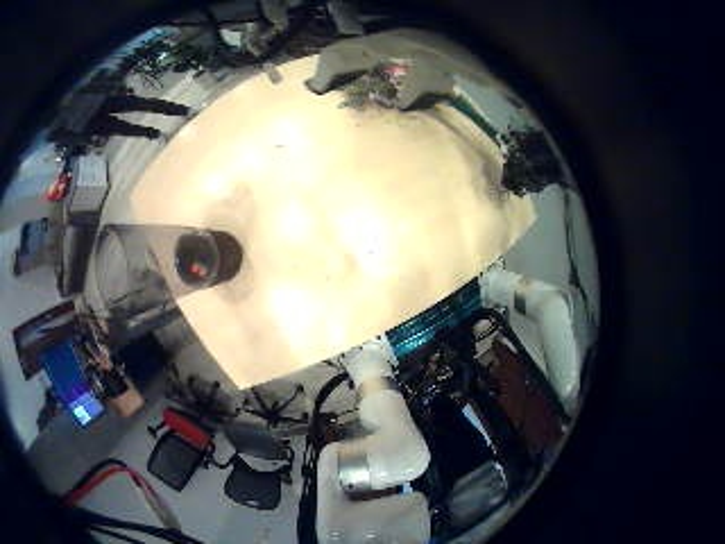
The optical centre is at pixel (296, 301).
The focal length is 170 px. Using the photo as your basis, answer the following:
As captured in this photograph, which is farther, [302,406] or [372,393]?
[302,406]

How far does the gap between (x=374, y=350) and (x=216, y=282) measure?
0.411m

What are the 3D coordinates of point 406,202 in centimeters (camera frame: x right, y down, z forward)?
(22.6, -20.2, 27.5)

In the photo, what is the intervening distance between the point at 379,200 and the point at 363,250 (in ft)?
0.356

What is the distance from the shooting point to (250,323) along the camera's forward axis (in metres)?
0.409

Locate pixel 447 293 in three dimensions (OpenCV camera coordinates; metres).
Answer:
(0.351, -0.019, 0.308)

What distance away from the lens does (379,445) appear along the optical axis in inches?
7.14

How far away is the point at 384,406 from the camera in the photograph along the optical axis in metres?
0.246

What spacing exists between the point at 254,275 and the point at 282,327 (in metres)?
0.137

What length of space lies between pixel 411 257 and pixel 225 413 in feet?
7.232

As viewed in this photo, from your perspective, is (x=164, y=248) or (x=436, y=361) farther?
(x=436, y=361)

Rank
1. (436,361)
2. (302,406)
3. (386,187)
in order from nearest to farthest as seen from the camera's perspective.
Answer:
(386,187), (436,361), (302,406)

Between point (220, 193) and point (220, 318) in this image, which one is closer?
point (220, 193)

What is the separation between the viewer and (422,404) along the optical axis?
1.686 feet

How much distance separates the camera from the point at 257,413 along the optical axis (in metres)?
1.375

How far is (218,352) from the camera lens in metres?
0.457

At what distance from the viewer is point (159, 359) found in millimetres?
1481

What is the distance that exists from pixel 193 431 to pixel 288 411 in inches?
36.57

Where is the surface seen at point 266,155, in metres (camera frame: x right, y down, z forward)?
(-0.063, -0.315, 0.289)

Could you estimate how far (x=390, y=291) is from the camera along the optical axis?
33.3 cm

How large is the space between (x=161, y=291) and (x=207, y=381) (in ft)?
5.947

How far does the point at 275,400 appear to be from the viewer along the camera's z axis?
1498mm

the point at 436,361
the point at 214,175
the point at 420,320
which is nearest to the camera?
the point at 214,175
